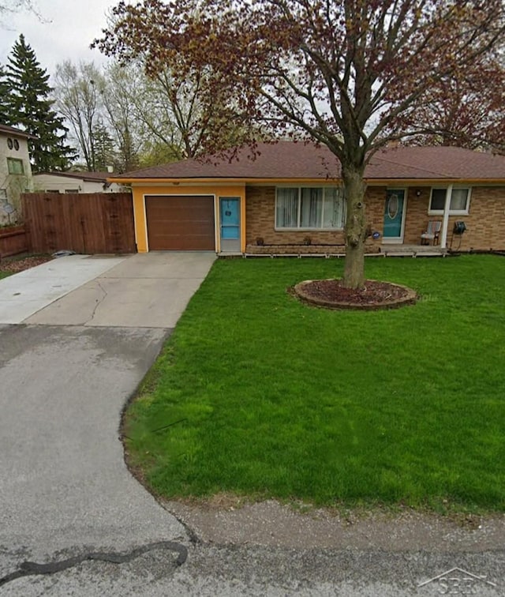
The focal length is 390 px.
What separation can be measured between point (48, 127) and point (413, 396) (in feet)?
127

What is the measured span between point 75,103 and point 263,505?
42.2 meters

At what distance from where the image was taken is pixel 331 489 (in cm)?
255

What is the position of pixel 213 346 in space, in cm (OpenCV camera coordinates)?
(-51, 63, 512)

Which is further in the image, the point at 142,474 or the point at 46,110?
the point at 46,110

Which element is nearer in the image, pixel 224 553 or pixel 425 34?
pixel 224 553

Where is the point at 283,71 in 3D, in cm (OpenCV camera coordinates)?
(50, -361, 622)

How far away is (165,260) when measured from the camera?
38.1 ft

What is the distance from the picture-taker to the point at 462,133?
690cm

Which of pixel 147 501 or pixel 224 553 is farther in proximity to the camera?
pixel 147 501

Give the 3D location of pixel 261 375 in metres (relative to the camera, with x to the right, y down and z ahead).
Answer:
(0.10, 0.84, 4.27)

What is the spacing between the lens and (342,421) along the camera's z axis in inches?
132

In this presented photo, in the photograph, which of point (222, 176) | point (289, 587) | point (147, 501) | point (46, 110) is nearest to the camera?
point (289, 587)

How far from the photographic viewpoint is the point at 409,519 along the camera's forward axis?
7.72 feet

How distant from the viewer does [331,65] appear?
5.89 m

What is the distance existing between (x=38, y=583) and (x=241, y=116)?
6.89 m

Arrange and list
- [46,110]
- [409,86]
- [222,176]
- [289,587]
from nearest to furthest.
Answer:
[289,587], [409,86], [222,176], [46,110]

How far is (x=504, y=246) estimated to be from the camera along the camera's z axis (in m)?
13.5

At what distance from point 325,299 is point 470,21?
4660 millimetres

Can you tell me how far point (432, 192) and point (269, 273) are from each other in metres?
7.25

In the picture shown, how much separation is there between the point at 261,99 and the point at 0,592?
24.1 ft

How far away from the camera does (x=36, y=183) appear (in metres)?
25.5

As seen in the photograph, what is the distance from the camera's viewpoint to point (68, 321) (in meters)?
6.34
